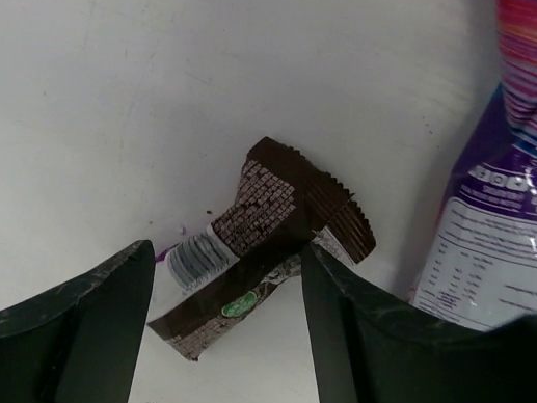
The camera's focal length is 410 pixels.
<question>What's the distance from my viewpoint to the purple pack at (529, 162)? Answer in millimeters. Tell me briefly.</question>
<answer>Depth: 112 millimeters.</answer>
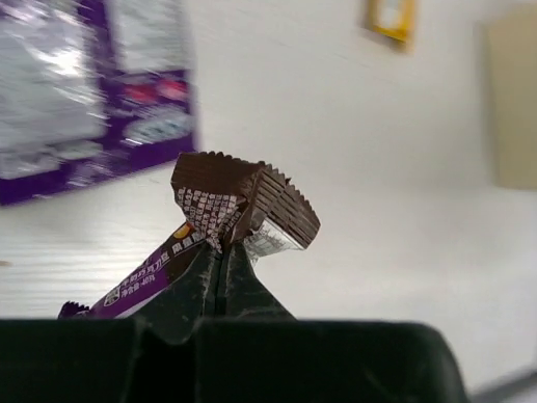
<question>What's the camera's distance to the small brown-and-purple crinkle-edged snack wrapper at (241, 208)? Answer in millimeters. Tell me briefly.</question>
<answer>I'd estimate 133 millimeters.</answer>
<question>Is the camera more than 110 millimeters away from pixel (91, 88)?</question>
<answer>yes</answer>
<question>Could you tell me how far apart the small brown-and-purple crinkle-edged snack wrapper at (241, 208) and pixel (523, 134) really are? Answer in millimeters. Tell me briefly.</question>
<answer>Best guess: 479 millimeters.</answer>
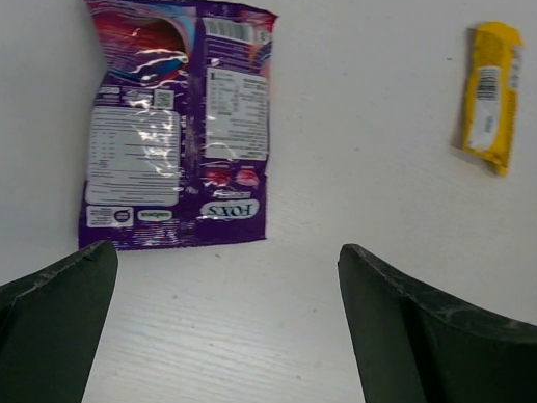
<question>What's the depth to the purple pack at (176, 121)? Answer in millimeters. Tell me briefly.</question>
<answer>It's roughly 261 millimeters from the lens.</answer>
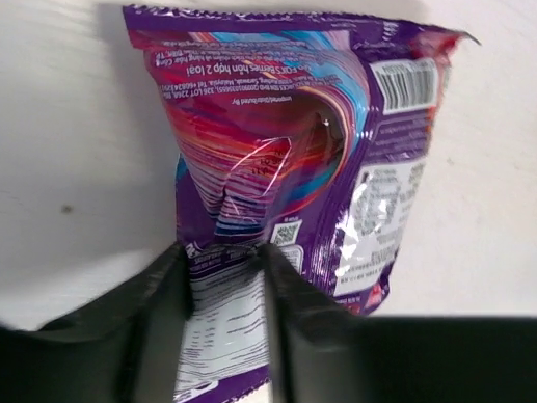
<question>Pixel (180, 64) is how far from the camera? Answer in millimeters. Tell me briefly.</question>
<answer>It's 105 millimeters away.</answer>
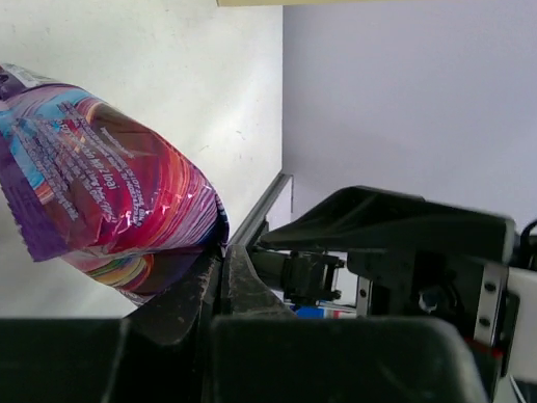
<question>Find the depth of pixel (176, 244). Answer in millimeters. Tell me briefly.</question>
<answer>About 128 millimeters.</answer>
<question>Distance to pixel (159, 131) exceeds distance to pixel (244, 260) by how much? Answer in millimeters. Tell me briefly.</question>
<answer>Just about 241 millimeters.</answer>
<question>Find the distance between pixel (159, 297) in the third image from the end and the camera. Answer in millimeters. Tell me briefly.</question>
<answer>I'd estimate 289 millimeters.</answer>
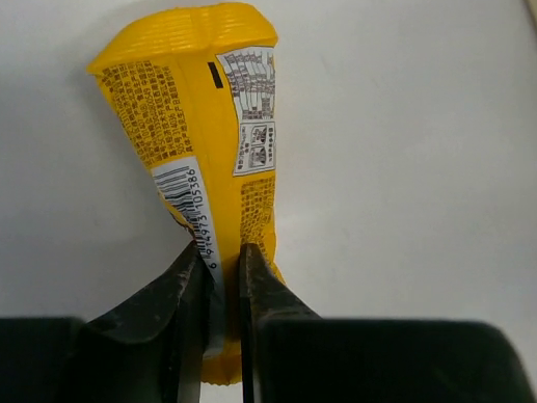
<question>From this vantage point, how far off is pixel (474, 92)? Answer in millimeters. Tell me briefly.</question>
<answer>Approximately 201 millimeters.</answer>
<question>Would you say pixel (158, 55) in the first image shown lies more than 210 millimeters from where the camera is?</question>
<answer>no</answer>
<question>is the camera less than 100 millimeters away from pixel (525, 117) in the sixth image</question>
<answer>no</answer>
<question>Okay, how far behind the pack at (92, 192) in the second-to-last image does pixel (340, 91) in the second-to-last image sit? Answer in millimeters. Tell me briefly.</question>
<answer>Around 686 millimeters deeper.</answer>
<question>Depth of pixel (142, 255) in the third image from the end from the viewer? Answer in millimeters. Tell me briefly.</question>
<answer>Around 150 millimeters.</answer>
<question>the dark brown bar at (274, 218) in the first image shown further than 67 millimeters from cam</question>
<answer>yes</answer>
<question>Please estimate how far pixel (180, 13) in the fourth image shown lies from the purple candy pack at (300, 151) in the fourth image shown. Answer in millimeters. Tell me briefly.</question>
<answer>That's roughly 52 millimeters.</answer>
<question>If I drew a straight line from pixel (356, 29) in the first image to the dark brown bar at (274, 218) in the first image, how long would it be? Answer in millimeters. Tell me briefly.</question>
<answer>Somewhere around 72 millimeters.</answer>
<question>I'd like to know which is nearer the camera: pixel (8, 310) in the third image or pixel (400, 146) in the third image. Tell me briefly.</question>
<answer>Pixel (8, 310) in the third image is nearer the lens.</answer>
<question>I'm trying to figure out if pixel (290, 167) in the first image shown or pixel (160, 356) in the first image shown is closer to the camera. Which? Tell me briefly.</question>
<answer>Pixel (290, 167) in the first image shown is the nearer one.</answer>
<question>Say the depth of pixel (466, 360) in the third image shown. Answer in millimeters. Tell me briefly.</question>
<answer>About 67 millimeters from the camera.</answer>
